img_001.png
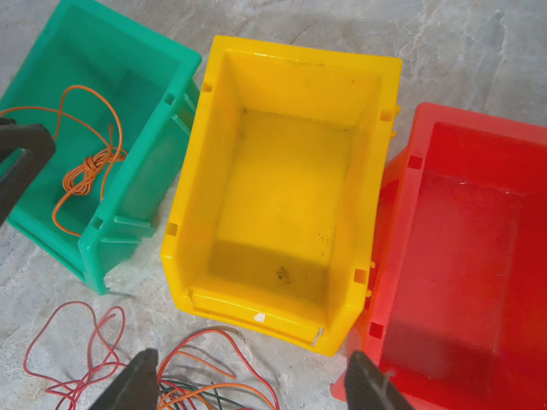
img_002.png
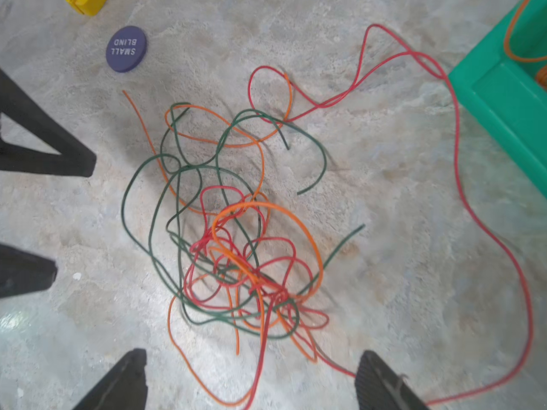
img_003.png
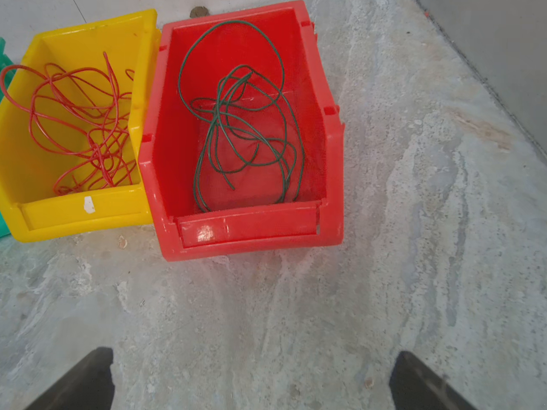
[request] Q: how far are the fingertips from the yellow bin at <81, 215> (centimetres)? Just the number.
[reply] 18.1
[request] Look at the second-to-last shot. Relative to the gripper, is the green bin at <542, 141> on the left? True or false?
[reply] False.
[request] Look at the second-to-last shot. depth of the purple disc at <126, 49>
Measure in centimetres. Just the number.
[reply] 30.5
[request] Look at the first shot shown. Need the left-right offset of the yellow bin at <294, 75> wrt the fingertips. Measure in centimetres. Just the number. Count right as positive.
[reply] 3.0
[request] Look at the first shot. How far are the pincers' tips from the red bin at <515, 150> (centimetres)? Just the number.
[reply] 19.1
